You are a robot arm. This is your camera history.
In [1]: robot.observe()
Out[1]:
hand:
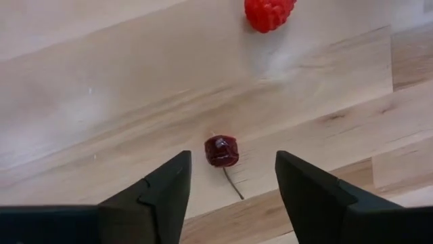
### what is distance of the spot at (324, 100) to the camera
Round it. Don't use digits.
Fourteen centimetres.

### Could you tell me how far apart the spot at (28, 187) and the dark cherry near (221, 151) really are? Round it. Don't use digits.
Twelve centimetres.

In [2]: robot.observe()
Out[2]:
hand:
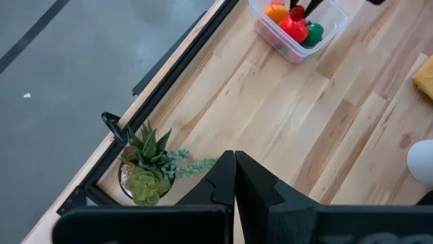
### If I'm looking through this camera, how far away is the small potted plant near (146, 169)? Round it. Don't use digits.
Thirty-seven centimetres.

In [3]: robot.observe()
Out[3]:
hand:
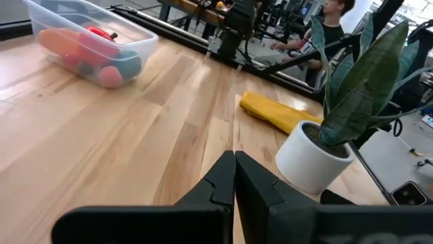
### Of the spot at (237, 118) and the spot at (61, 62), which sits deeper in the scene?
The spot at (237, 118).

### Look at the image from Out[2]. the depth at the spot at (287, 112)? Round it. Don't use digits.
Forty-six centimetres.

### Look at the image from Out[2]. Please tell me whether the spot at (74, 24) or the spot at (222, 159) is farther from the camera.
The spot at (74, 24).

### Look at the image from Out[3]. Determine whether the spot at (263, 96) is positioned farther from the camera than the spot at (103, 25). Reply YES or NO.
YES.

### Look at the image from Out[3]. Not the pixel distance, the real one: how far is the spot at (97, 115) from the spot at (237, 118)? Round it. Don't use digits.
Twenty-five centimetres.

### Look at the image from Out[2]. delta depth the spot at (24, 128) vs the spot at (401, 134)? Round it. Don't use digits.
Ninety-three centimetres.

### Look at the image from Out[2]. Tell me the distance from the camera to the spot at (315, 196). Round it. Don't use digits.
Forty-three centimetres.

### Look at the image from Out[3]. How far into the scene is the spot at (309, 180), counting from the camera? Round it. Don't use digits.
Thirty-three centimetres.

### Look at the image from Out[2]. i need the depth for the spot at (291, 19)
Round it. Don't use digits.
Forty-four centimetres.

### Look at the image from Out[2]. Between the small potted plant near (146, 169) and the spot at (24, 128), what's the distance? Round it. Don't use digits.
One hundred fifty-one centimetres.

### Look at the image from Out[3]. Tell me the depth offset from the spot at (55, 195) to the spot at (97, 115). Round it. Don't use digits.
Ten centimetres.

